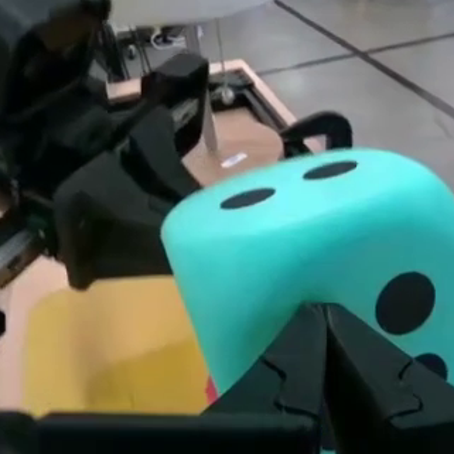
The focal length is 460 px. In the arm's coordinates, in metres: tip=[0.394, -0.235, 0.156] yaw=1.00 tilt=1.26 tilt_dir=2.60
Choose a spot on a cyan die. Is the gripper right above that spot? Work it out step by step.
Cyan die: at (335, 227)
Where the gripper would land: (324, 319)
Error right in the picture ~ 0.003 m
Error up in the picture ~ 0.007 m
Picture right, in the arm's axes = (cos(yaw), sin(yaw)) = (cos(1.00), sin(1.00)) = (0.540, 0.841)
Picture up, in the arm's axes = (-sin(yaw), cos(yaw)) = (-0.841, 0.540)
Move = error right * picture right + error up * picture up = 0.003 * (0.540, 0.841) + 0.007 * (-0.841, 0.540) = (-0.004, 0.006) m
New position = tip + move = (0.394, -0.235) + (-0.004, 0.006) = (0.390, -0.229) m
Length of the move = sqrt((-0.004)**2 + 0.006**2) = 0.007 m
Lined up (within 0.02 m)? 0.007 < 0.02, so yes
